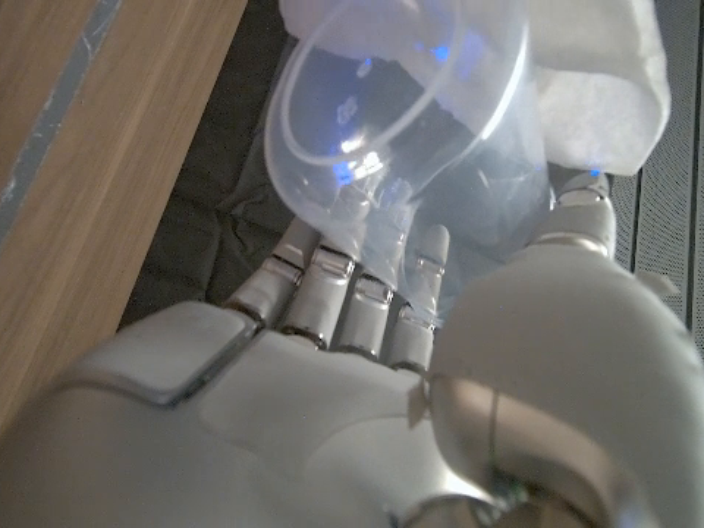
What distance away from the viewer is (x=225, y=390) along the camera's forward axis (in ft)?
0.212

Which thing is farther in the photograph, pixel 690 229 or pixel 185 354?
pixel 690 229

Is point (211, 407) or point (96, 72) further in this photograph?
point (96, 72)

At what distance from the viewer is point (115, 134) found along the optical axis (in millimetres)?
284

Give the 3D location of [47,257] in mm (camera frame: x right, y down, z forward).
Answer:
(-209, -4, 248)

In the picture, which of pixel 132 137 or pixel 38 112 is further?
pixel 132 137

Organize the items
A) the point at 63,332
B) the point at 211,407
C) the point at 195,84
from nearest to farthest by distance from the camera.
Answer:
the point at 211,407 < the point at 63,332 < the point at 195,84

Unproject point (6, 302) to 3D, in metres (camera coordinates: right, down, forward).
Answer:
(-0.211, 0.023, 0.222)

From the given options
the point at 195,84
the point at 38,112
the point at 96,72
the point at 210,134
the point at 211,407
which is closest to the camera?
the point at 211,407

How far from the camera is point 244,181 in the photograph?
1.634ft

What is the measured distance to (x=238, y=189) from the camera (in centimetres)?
49.3

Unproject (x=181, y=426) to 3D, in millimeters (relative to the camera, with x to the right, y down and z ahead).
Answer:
(-29, 26, 58)

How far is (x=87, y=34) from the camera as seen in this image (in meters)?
0.218

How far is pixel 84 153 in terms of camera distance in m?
0.251

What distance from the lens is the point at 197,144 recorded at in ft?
1.583

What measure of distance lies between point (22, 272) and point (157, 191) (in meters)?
0.200

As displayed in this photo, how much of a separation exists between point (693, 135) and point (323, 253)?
1676 mm

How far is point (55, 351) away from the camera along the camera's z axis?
299 millimetres

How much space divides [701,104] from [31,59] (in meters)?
1.805

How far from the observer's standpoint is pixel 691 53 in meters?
1.197

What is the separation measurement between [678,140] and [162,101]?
165.9 cm

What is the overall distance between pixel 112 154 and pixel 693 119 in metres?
1.747

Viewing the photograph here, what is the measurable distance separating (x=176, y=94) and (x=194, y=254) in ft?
0.597
